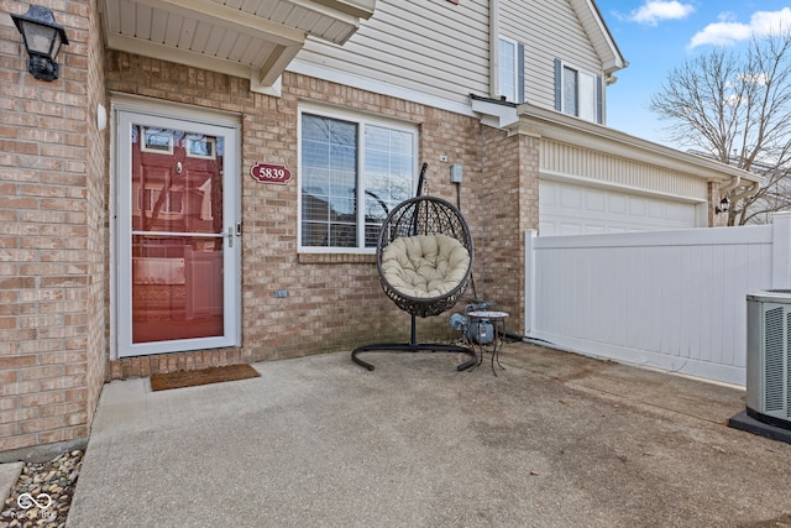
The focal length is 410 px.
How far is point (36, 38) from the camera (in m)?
1.877
